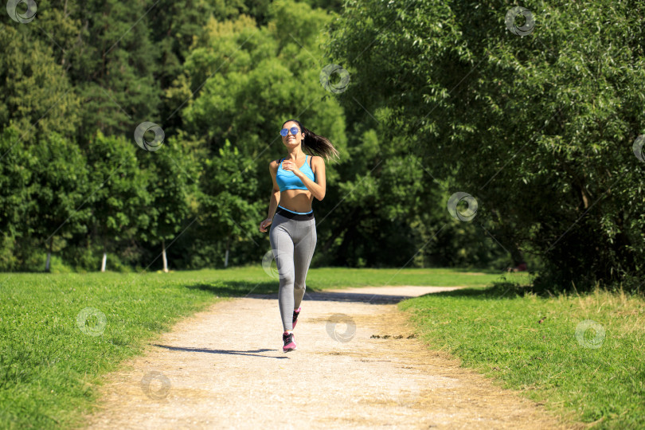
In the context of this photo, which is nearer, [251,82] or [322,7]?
[251,82]

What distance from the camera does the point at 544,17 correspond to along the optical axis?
1354cm

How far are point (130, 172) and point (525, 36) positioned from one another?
2538 cm

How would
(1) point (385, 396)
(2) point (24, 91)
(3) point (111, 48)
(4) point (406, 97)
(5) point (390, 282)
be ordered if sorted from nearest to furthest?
(1) point (385, 396), (4) point (406, 97), (5) point (390, 282), (2) point (24, 91), (3) point (111, 48)

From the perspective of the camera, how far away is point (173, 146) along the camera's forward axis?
37.1 meters

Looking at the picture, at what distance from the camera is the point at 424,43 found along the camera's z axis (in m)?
14.2

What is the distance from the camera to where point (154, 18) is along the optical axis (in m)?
51.8

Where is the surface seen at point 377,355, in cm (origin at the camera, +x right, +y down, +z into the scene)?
(66, 169, 775)

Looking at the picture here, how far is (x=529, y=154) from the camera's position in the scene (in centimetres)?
1386

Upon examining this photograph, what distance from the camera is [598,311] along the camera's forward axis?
1140cm

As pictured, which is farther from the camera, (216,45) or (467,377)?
(216,45)

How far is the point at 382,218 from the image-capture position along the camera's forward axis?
4888 centimetres

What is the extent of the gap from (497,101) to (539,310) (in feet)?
16.5

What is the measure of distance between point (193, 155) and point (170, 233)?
627cm

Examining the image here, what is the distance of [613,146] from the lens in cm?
1341

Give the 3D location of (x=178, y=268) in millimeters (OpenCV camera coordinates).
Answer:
(-9670, 3616, 43250)

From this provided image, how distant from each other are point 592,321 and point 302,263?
17.7ft

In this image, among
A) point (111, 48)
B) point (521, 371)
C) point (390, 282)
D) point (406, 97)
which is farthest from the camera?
point (111, 48)

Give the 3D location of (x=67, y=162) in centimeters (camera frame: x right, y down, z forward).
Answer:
(-1316, -269, 3316)

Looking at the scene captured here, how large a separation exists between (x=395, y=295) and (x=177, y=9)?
39295mm

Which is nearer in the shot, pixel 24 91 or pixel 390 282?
pixel 390 282

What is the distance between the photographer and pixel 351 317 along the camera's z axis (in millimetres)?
12109

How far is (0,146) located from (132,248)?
40.2 feet
